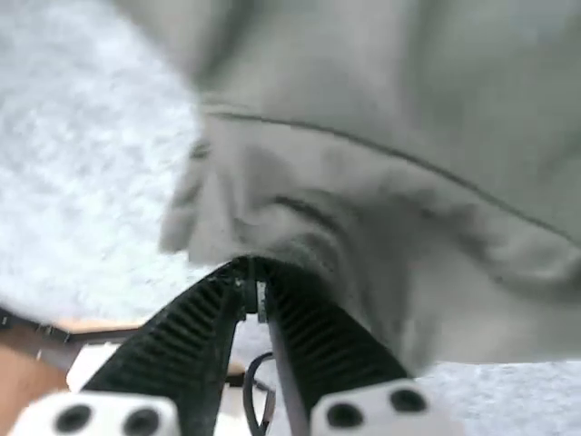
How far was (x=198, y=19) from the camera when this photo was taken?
8.8cm

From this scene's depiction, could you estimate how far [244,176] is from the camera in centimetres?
11.5

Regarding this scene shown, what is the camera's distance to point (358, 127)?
0.101m

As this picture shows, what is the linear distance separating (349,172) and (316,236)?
0.025 meters

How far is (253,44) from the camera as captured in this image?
0.301 ft

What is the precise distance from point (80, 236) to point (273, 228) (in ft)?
0.241

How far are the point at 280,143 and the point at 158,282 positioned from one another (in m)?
0.085

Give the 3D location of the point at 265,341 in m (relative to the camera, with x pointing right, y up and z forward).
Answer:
(-0.008, -0.055, 0.176)

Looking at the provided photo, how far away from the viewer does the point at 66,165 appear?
0.126 meters

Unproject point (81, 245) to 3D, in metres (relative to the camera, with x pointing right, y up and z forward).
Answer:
(-0.075, -0.012, 0.152)

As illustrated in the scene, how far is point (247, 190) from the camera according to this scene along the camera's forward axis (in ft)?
0.386

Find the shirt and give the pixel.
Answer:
(381, 109)

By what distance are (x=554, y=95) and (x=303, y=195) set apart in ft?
0.207

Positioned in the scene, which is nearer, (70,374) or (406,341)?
(406,341)

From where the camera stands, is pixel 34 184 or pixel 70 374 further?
pixel 70 374

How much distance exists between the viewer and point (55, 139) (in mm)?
119

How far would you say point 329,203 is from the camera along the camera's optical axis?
11.7 cm

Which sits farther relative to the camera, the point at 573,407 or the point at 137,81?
the point at 573,407
